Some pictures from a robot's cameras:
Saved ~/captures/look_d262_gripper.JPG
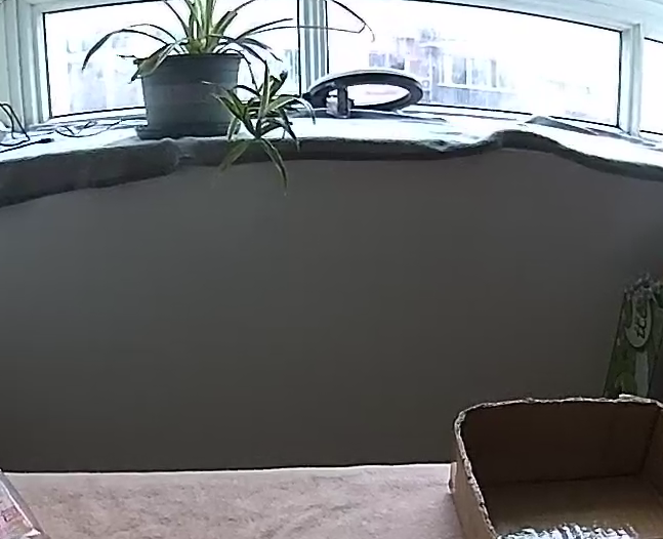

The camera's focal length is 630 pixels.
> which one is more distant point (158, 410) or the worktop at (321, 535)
Point (158, 410).
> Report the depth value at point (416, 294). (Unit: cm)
87.1 cm.
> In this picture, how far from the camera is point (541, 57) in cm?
160.3 cm.
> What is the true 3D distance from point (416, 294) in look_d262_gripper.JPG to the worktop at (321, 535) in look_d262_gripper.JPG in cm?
53.6 cm.
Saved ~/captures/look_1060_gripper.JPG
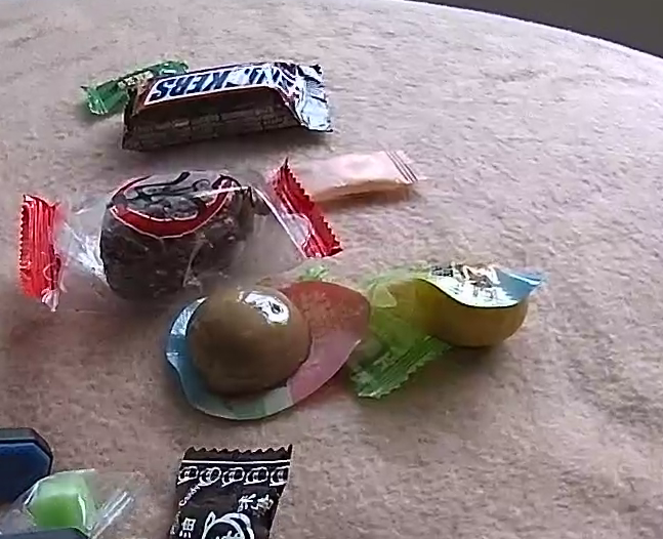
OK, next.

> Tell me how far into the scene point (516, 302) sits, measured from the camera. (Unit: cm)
14.3 cm.
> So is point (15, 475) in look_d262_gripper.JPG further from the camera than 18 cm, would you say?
Yes.
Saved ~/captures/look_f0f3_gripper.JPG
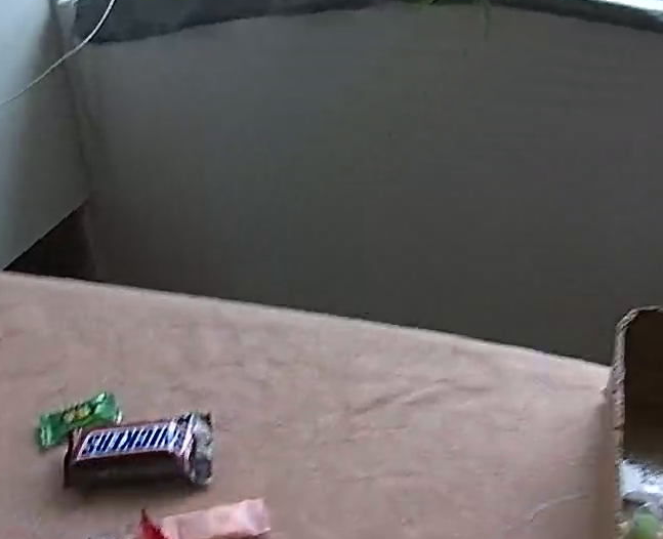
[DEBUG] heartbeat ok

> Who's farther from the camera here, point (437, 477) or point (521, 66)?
Point (521, 66).
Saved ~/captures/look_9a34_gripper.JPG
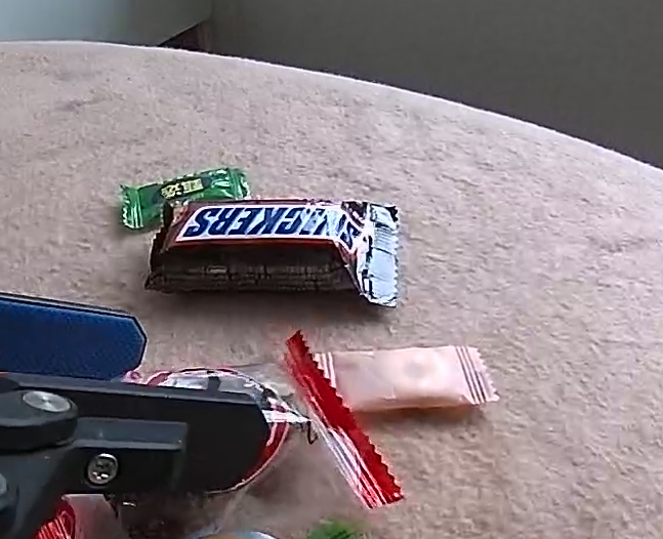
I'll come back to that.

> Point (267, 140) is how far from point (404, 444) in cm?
15.7 cm.
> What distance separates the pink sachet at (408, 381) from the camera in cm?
16.0 cm.
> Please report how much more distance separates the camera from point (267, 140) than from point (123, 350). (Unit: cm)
11.3 cm.
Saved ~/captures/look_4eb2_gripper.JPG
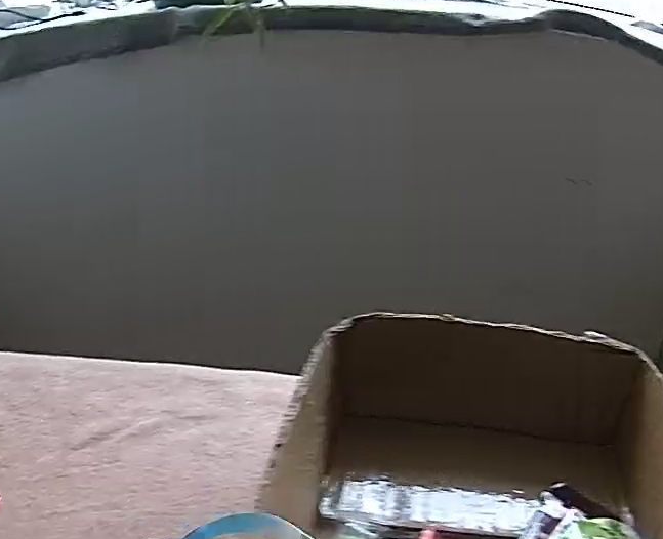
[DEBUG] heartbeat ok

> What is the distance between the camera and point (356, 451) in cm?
31.3 cm.
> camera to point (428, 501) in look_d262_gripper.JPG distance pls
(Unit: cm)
40.2 cm.
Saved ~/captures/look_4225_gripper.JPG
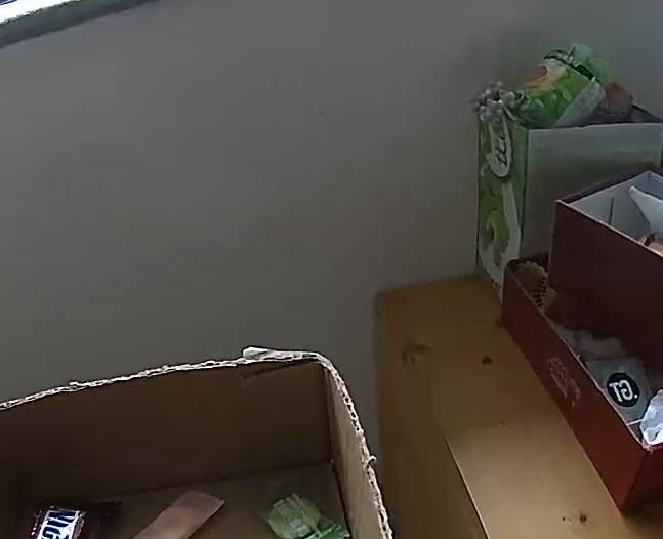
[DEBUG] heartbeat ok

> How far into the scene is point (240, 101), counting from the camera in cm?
66.3 cm.
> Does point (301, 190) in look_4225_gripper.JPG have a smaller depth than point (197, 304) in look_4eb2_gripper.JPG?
Yes.
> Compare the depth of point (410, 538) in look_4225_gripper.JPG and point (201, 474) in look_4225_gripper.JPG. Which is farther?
Point (410, 538) in look_4225_gripper.JPG.
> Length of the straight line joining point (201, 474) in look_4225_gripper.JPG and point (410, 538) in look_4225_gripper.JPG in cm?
59.7 cm.
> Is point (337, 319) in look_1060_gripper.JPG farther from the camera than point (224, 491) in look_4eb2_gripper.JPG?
No.
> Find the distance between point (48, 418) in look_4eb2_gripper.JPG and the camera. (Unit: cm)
33.3 cm.
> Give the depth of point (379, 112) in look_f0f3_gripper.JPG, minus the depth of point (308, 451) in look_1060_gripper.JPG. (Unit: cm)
63.0 cm.
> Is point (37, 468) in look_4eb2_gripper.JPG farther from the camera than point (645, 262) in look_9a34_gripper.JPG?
Yes.
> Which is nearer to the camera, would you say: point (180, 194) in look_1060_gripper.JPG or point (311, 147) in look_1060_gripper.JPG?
Point (180, 194) in look_1060_gripper.JPG.
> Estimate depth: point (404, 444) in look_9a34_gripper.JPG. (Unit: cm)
15.2 cm.
